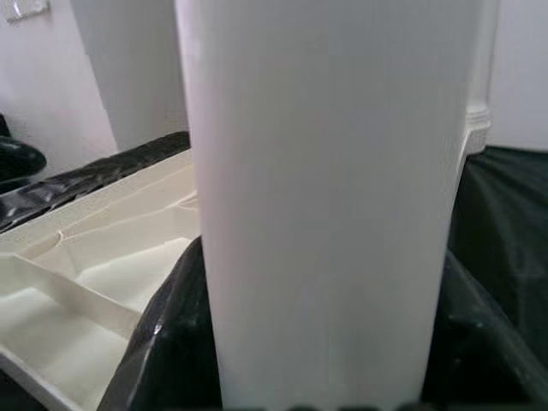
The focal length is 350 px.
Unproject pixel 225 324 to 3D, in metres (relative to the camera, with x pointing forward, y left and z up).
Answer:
(0.057, 0.008, -0.020)

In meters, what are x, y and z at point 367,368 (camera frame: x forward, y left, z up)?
(0.055, -0.015, -0.027)

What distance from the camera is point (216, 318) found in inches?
2.28

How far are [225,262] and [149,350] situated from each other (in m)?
0.018

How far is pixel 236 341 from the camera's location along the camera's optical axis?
5.7 cm

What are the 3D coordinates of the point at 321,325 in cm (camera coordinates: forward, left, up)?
(5.3, -0.7, -1.9)

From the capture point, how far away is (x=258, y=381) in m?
0.057

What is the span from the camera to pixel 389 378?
0.186 feet

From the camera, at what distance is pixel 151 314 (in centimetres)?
6.0

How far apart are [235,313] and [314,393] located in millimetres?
19

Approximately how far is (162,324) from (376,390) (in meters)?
0.037

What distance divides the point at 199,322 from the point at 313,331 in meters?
0.019

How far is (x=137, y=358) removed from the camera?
0.179ft

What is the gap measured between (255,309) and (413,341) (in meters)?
0.026

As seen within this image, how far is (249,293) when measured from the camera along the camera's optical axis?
54 millimetres

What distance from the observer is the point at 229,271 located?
5.5cm

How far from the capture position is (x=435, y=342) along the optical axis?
0.191 ft

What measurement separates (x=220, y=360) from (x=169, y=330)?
1.1cm
